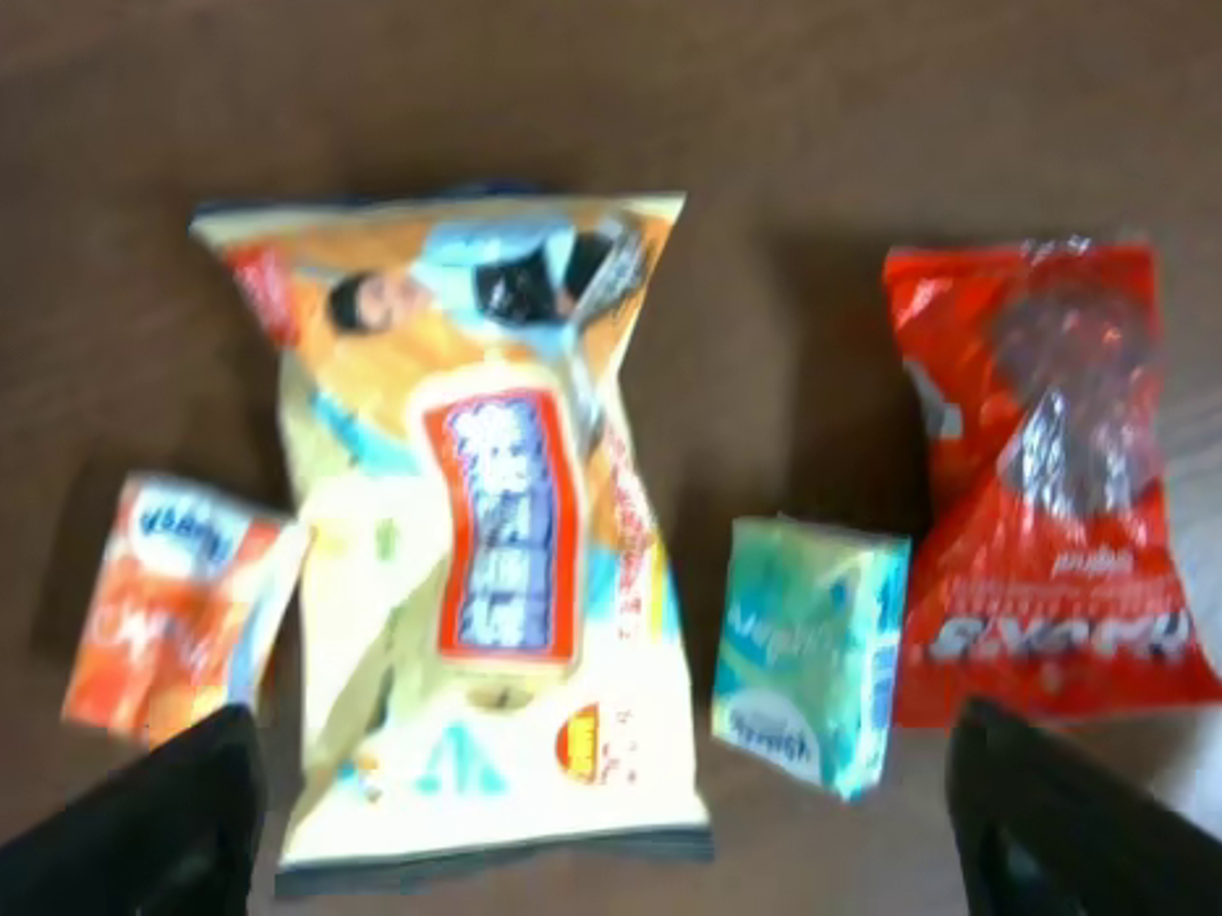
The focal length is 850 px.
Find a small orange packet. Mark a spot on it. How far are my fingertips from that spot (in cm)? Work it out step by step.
Where the fingertips would meet: at (603, 746), depth ~ 9.5 cm
Small orange packet: at (179, 603), depth ~ 24.7 cm
Forward = object depth - fingertip depth = 24.7 - 9.5 = 15.2 cm
Right of the fingertips ~ -12.5 cm
Down from the fingertips ~ 1.2 cm
Total distance = sqrt(forward**2 + right**2 + down**2) = sqrt(15.2**2 + (-12.5)**2 + 1.2**2) = 19.7 cm
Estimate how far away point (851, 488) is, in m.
0.30
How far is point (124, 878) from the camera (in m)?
0.07
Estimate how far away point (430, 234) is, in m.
0.22
